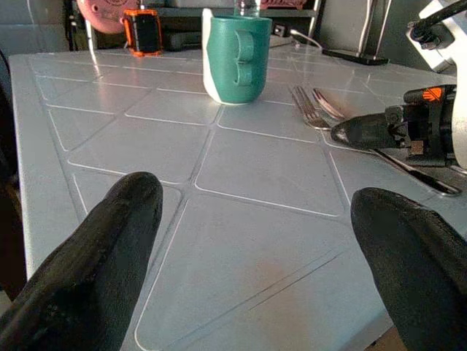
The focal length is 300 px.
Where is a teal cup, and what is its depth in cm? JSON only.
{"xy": [236, 42], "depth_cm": 30.8}
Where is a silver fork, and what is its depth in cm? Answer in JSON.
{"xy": [311, 118], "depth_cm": 32.5}
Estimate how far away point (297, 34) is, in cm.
82.7
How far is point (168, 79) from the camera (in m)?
0.457
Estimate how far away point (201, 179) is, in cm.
21.4
